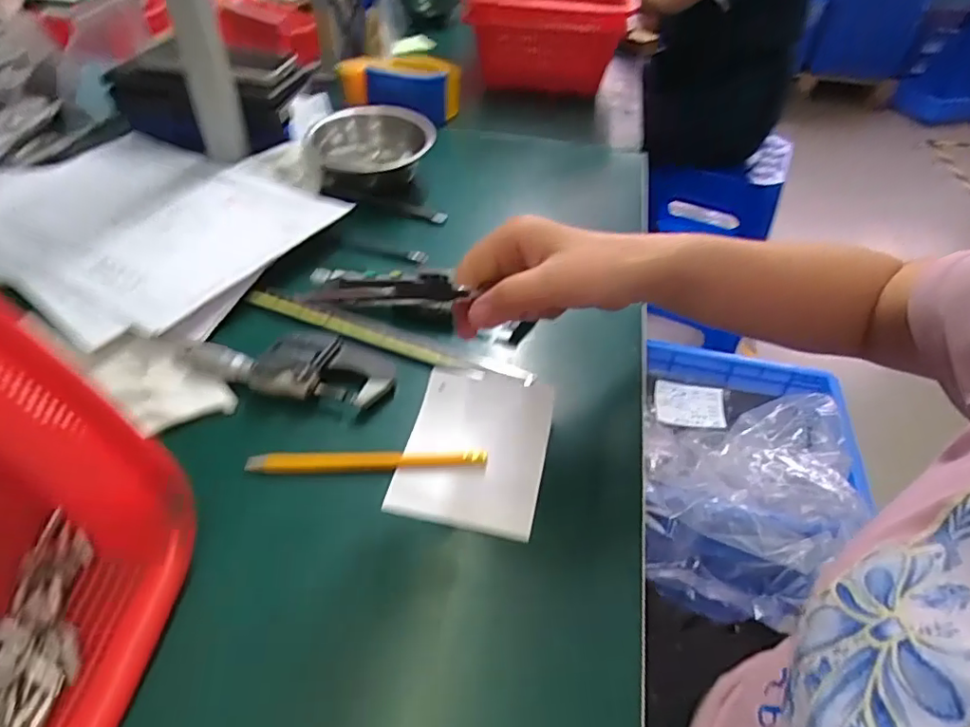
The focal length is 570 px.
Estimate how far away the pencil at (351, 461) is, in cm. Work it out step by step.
Edges: (245, 464), (486, 459)
Real size across the view ≈ 15.4 cm
Size in the image = √((486 − 245)² + (464 − 459)²) = 241 px
Distance from the camera = focal length × real size ÷ size in the image = 570 × 15.4 ÷ 241 = 36.4 cm
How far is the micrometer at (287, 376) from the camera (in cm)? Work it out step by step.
Edges: (178, 347), (395, 383)
Real size across the view ≈ 16.0 cm
Size in the image = √((395 − 178)² + (383 − 347)²) = 220 px
Distance from the camera = focal length × real size ÷ size in the image = 570 × 16.0 ÷ 220 = 41.5 cm
